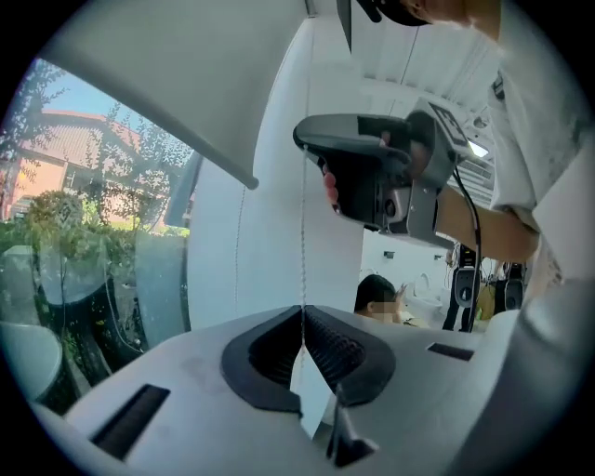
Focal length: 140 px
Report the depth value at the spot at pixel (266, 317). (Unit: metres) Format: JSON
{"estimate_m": 0.080}

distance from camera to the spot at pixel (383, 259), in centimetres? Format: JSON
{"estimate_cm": 227.9}

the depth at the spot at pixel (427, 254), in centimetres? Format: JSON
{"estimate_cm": 206.9}

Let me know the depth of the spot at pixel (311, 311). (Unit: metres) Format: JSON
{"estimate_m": 0.089}

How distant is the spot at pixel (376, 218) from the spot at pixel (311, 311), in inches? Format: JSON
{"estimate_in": 4.5}

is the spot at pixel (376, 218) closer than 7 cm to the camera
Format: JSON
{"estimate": false}

